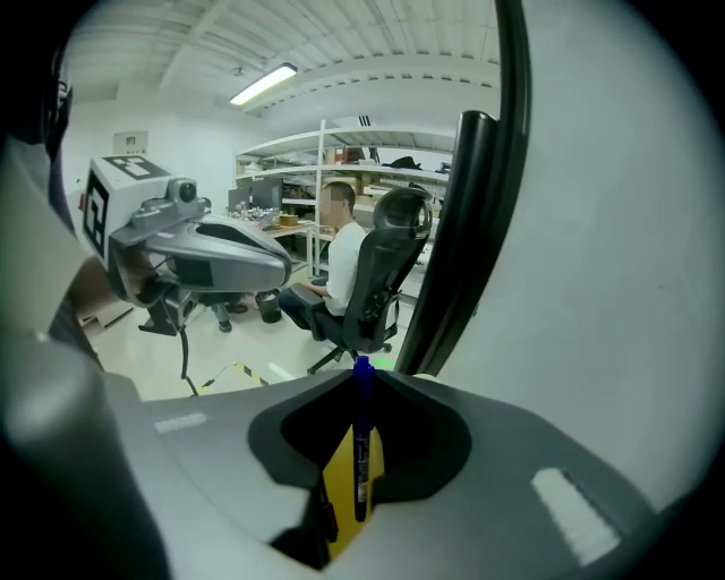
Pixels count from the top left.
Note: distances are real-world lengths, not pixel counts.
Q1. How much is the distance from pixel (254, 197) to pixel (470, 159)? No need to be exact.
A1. 246 cm

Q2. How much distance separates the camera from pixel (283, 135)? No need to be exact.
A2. 243 cm

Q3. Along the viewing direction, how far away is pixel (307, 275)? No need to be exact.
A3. 221 cm

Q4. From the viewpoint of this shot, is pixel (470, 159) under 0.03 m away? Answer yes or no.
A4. No

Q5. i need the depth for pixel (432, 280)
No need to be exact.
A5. 11 cm

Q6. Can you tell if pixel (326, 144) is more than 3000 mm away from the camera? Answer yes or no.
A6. No

